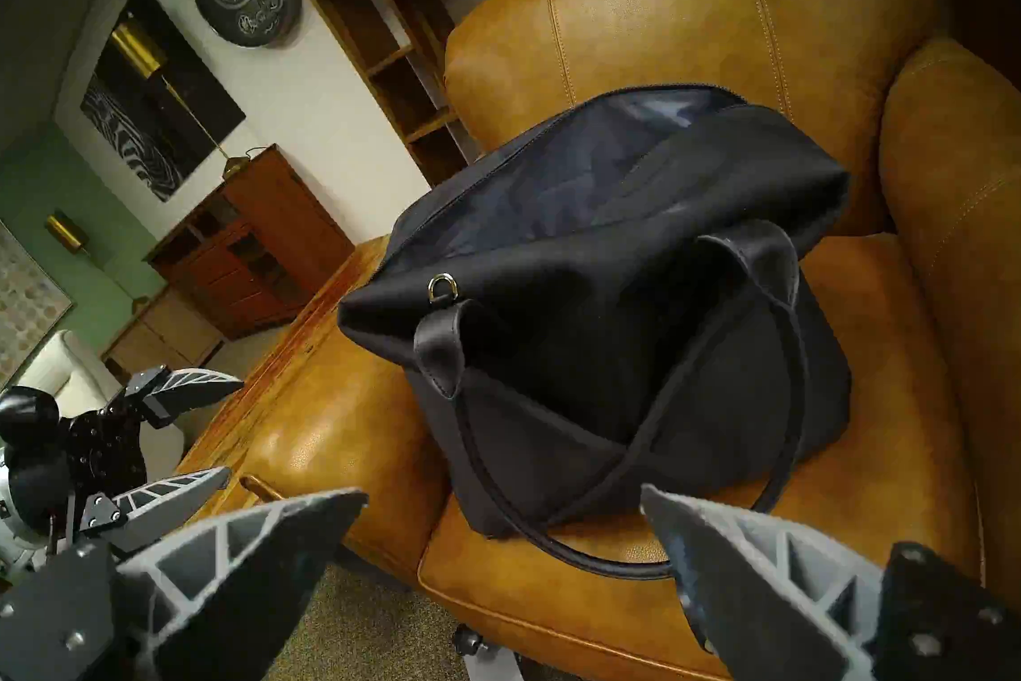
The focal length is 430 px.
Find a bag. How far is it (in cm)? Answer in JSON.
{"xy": [594, 307], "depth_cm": 25.0}
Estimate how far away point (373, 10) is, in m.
1.533
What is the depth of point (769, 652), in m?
0.063
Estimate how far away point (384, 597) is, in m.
1.081
